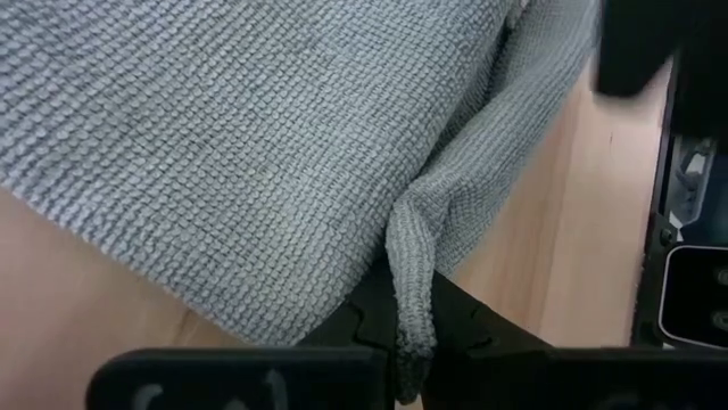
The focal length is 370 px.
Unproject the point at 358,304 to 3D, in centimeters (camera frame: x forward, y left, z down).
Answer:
(7.4, 0.2, 1.9)

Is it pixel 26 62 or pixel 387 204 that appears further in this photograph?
pixel 387 204

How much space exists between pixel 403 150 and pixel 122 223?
6.3 centimetres

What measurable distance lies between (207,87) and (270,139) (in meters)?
0.016

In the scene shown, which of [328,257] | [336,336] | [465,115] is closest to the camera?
[336,336]

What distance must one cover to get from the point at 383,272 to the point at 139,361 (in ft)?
0.205

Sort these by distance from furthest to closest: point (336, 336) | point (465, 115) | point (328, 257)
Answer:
1. point (465, 115)
2. point (328, 257)
3. point (336, 336)

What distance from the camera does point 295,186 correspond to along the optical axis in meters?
0.083

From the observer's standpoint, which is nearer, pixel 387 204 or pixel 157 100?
pixel 157 100

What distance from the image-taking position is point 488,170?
0.353 feet

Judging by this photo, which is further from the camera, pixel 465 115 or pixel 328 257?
pixel 465 115

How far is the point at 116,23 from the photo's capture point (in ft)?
0.229

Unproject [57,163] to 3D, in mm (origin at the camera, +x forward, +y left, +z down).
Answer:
(63, 54, -8)

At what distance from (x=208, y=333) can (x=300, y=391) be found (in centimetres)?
5.2

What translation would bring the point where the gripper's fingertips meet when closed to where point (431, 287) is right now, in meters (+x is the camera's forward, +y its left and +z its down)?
(-0.027, -0.004, -0.001)

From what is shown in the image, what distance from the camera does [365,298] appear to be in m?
0.076

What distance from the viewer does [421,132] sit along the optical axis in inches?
3.83

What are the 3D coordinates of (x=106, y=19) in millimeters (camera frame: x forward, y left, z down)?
(70, 50, -36)

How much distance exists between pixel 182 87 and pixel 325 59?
0.107ft

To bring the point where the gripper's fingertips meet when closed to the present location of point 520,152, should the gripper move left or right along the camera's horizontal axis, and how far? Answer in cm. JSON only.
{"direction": "right", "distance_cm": 3.6}

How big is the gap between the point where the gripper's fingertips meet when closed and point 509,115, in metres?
0.058

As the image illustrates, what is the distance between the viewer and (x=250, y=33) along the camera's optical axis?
0.261ft

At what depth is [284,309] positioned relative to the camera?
0.265 ft

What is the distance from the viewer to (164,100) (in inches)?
2.81

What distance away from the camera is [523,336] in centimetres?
6.2

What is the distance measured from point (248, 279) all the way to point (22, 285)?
4.5 cm
